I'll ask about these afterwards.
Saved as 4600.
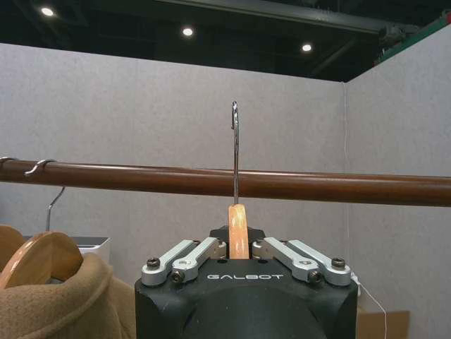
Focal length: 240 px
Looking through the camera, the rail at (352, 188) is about 7.8 inches away.
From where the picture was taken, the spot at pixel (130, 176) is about 9.4 inches away.
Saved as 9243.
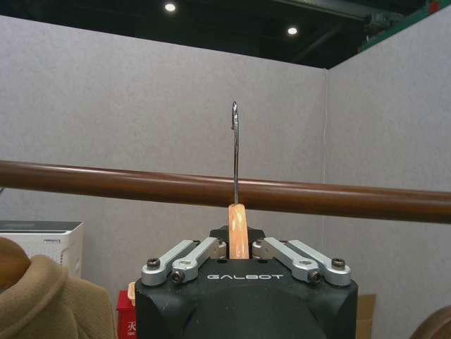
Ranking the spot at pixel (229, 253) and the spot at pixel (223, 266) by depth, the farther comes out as the spot at pixel (229, 253).
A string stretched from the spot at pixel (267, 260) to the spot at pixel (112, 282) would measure 62.4 inches.
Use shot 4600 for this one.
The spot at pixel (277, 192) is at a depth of 8.3 inches.
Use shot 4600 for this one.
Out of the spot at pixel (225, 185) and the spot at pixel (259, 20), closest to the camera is the spot at pixel (225, 185).
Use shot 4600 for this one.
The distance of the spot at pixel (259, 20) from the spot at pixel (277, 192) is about 132.7 inches.
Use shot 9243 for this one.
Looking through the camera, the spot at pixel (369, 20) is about 122.2 inches away.
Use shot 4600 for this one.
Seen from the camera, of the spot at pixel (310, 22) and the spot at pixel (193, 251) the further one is the spot at pixel (310, 22).
